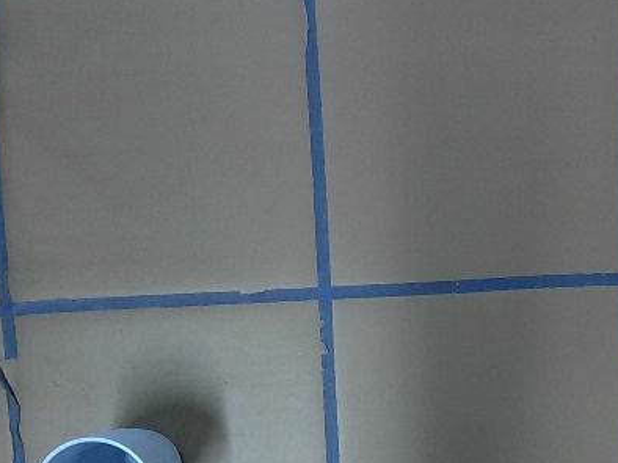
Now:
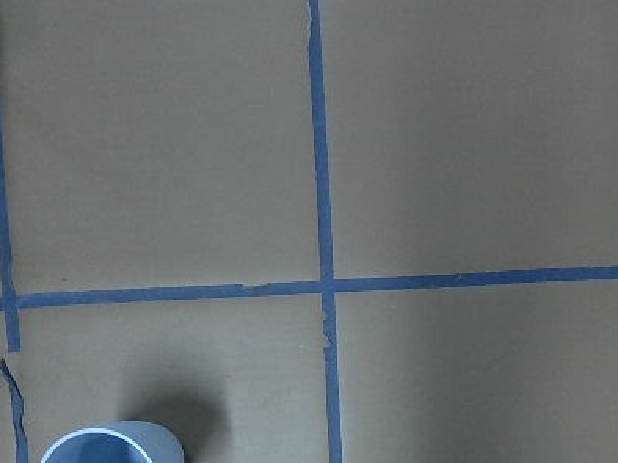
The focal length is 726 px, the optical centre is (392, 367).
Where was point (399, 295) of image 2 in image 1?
[396, 302]
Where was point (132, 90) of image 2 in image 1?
[129, 97]
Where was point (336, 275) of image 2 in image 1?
[334, 282]
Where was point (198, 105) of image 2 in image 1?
[195, 112]
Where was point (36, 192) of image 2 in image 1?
[33, 199]
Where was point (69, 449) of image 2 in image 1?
[66, 458]
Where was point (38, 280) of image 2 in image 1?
[35, 287]
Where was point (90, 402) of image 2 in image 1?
[87, 409]
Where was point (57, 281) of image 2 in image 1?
[54, 289]
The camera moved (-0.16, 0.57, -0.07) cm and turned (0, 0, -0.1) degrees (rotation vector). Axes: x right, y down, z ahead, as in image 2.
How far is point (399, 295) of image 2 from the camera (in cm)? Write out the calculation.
Match in image 1: (396, 302)
Lens distortion: small
Corrected for the turn = (396, 302) rotated by (0, 0, 0.1) degrees = (396, 302)
Shift in y = 302 − 295 = 7 px, too small to triangulate
Depth ≈ 55.7 cm
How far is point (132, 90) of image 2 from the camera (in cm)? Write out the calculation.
Match in image 1: (129, 97)
Lens distortion: small
Corrected for the turn = (129, 97) rotated by (0, 0, 0.1) degrees = (129, 97)
Shift in y = 97 − 90 = 7 px, too small to triangulate
Depth ≈ 54.0 cm
